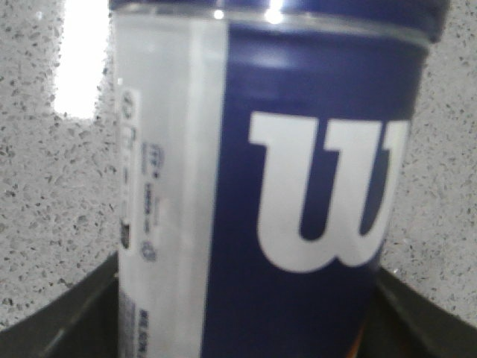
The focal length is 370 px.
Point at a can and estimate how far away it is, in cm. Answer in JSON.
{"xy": [265, 112], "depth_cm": 6.0}
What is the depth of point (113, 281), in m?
0.085
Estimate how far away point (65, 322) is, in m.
0.072
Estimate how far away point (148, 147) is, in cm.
6.6
